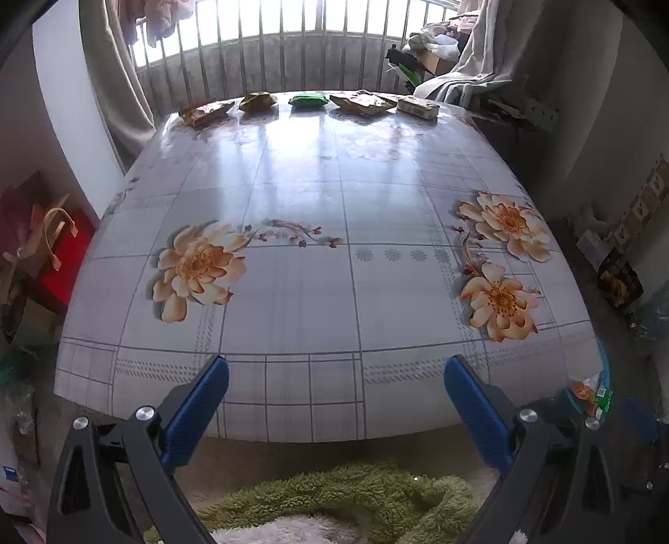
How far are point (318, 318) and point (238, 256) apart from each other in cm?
9.5

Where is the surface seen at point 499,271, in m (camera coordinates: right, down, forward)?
(0.167, -0.003, 0.234)

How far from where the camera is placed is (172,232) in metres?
0.25

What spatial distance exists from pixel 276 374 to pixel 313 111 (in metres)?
0.47

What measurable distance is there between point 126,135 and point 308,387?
1394 millimetres

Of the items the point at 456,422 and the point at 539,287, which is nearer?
the point at 456,422

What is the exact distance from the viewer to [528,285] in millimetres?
225

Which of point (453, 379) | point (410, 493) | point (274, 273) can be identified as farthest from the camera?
point (274, 273)

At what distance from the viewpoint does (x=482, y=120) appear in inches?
30.27

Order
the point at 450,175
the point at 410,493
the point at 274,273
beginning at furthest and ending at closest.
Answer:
the point at 450,175 > the point at 274,273 > the point at 410,493

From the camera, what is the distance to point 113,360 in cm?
16.0

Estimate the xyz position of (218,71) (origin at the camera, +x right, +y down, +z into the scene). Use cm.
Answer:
(-91.2, -161.7, 154.0)

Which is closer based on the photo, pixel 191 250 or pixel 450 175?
pixel 191 250

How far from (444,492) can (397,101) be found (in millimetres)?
675

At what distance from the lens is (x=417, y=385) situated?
17.1 cm

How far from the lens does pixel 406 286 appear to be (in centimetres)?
21.8

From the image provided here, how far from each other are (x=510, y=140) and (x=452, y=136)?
0.74 metres

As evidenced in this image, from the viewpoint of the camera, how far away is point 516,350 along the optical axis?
0.605 feet

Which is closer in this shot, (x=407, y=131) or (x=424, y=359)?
(x=424, y=359)

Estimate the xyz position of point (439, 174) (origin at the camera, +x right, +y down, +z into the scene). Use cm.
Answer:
(14.1, -13.4, 32.7)

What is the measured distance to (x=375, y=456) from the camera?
158 mm

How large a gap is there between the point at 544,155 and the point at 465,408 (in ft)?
4.82

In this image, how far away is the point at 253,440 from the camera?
149mm
